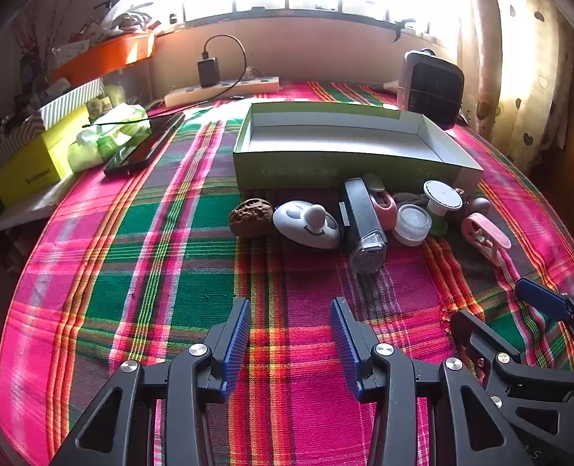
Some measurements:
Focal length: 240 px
Tell me the distance between the camera and the surface at column 307, row 371. Answer in centimetres. Don't use digits. ten centimetres
Could you check which is nearer to the camera, the surface at column 225, row 147 or the pink clip at column 484, row 233? the pink clip at column 484, row 233
9.6 centimetres: is the surface at column 99, row 283 farther than that from the camera? Yes or no? yes
Where in the image can you see the black phone? column 144, row 148
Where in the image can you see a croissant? not found
